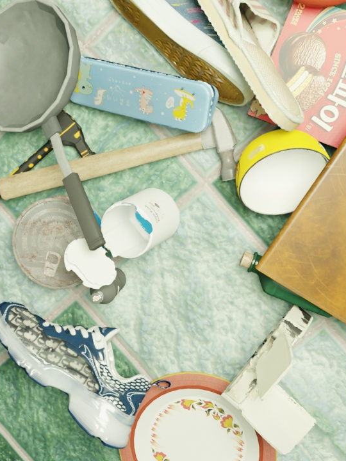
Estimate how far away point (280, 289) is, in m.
0.742
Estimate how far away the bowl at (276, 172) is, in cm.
73.9
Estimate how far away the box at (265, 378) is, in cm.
73.7
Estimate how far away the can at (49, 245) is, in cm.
83.9
